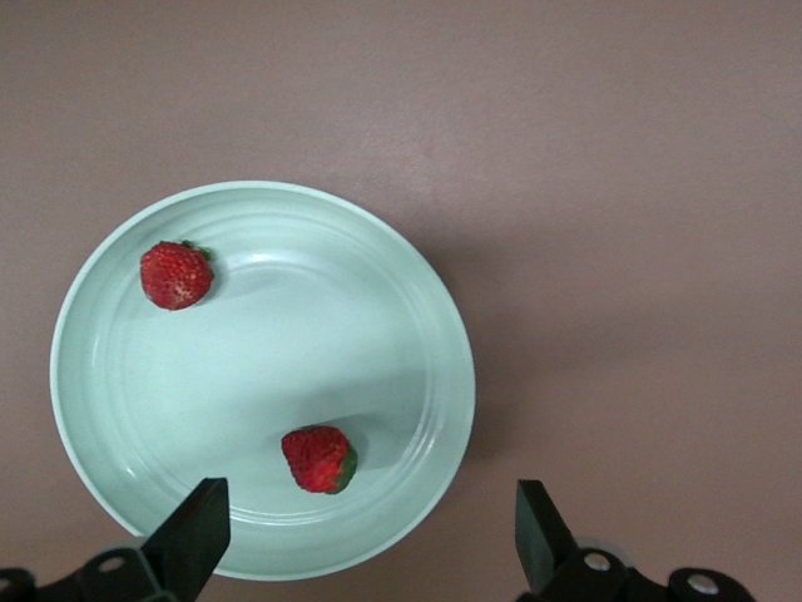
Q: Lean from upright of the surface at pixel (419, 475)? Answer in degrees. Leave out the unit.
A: 70
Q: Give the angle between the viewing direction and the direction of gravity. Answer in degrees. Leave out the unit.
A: 10
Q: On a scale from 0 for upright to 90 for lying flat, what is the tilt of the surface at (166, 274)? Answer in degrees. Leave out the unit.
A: 75
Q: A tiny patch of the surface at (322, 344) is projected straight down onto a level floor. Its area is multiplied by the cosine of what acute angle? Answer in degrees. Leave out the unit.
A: 2
